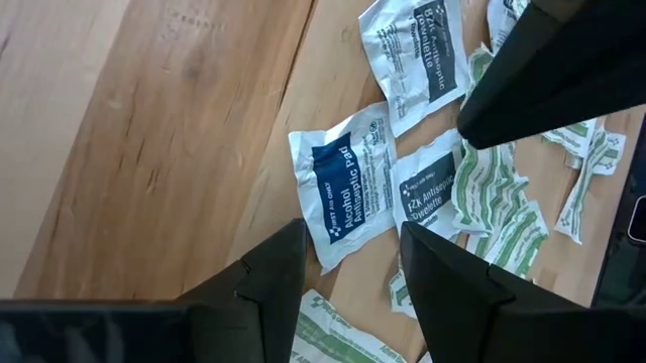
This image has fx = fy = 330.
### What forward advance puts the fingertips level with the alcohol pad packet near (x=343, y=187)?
5mm

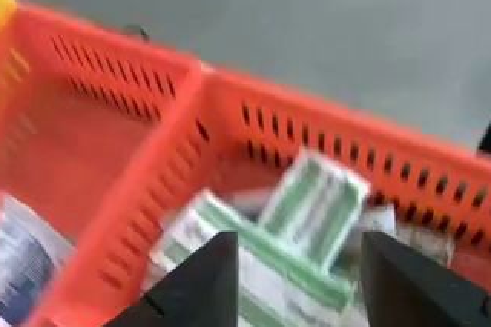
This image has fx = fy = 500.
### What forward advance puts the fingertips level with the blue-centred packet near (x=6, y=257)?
94mm

